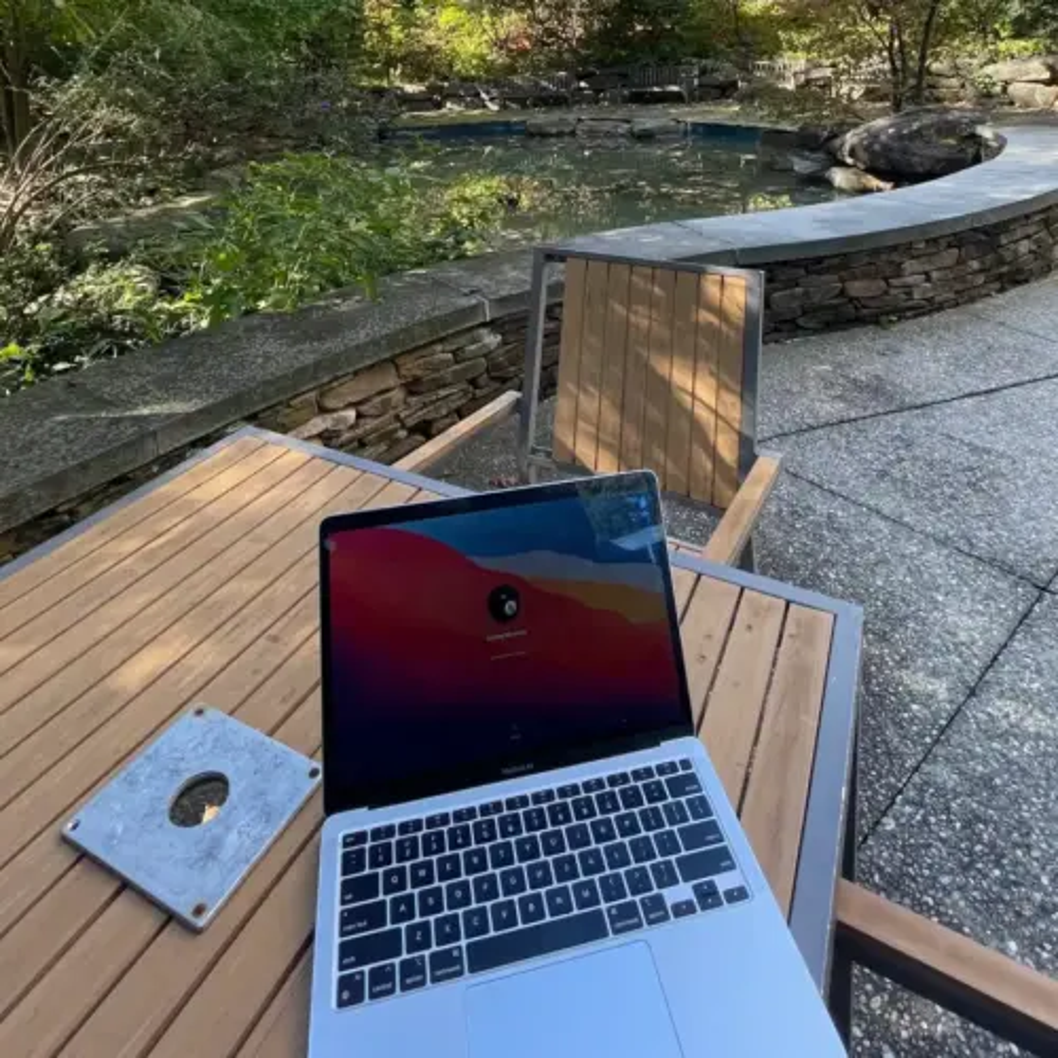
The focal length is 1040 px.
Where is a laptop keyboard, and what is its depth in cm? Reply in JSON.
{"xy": [527, 879], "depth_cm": 73.3}
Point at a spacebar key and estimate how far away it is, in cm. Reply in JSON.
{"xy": [536, 940], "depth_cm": 70.1}
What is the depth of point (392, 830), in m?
0.764
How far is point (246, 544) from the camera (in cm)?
112.2
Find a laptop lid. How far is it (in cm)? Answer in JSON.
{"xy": [494, 637], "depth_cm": 82.3}
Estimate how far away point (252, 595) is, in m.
1.037
